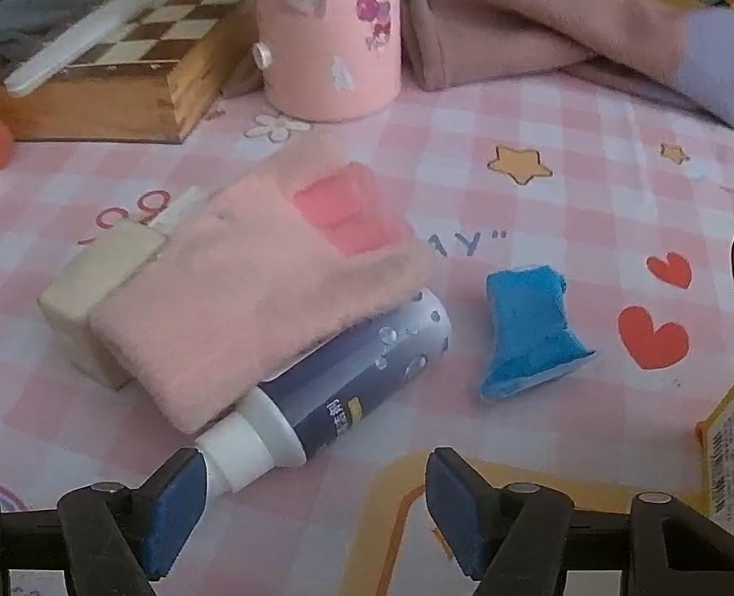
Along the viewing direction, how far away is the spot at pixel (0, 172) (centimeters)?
32.3 centimeters
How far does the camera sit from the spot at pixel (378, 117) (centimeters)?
34.3 centimeters
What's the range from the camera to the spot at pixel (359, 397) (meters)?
0.192 meters
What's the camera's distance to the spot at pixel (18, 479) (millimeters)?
190 millimeters
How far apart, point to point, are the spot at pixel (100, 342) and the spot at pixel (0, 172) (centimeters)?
20.5 centimeters
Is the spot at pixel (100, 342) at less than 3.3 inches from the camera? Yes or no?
no
